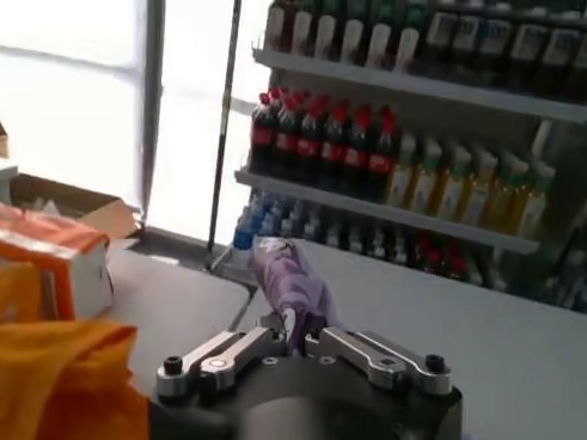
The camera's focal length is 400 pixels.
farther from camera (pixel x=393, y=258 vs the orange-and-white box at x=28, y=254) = pixel x=393, y=258
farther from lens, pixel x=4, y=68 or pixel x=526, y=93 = pixel x=4, y=68
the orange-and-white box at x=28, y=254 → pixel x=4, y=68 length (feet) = 7.6
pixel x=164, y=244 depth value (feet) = 7.1
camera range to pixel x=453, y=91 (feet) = 3.5
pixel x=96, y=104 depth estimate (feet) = 6.6
